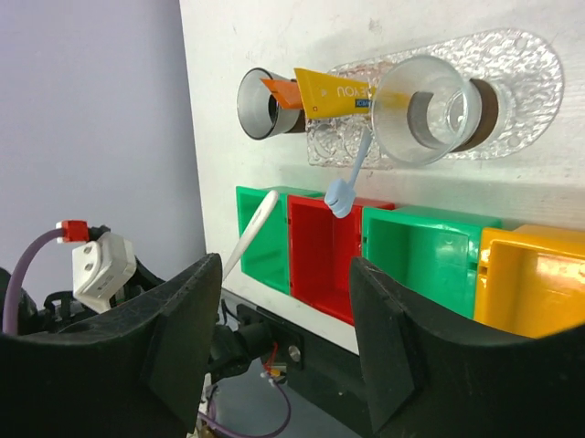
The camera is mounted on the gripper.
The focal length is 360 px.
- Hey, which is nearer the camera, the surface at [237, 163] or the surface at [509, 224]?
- the surface at [509, 224]
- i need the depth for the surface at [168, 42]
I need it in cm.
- 79.6 cm
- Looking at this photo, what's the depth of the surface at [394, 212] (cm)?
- 35.3 cm
